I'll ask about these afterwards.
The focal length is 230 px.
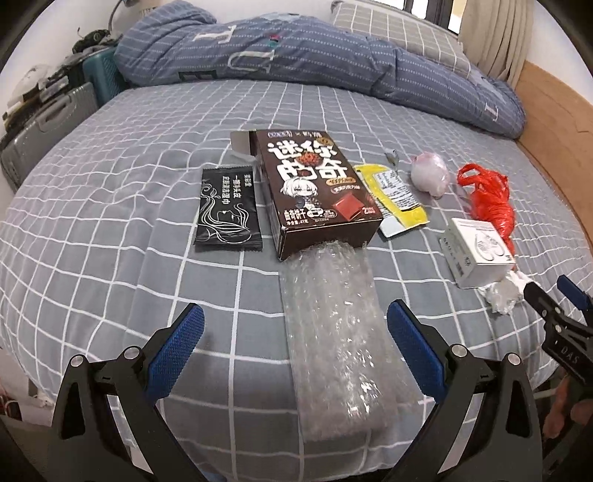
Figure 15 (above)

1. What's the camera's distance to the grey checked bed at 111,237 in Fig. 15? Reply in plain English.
18.6 cm.
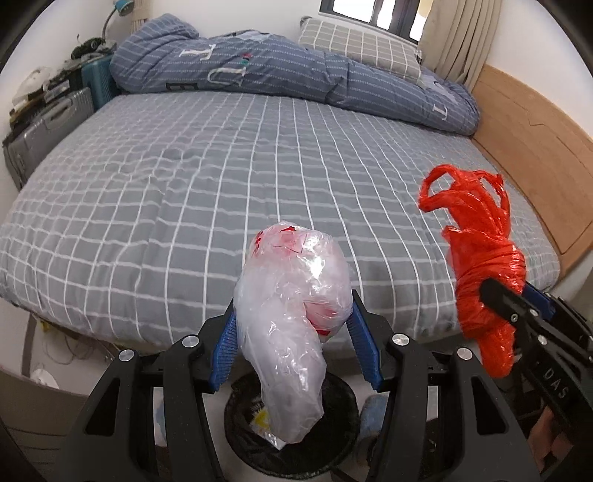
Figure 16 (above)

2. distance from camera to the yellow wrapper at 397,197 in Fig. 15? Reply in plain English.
I'd say 25.7 cm.
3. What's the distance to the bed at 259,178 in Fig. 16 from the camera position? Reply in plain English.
The bed at 259,178 in Fig. 16 sits about 39.3 cm away.
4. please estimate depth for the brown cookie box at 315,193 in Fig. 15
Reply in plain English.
Around 18.7 cm.
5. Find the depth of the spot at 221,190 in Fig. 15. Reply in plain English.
22.8 cm.
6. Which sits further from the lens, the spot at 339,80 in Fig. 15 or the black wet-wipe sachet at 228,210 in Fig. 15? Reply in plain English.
That would be the spot at 339,80 in Fig. 15.
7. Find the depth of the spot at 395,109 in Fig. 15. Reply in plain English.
I'd estimate 58.2 cm.
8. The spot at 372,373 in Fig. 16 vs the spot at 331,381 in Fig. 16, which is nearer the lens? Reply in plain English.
The spot at 372,373 in Fig. 16, it seems.
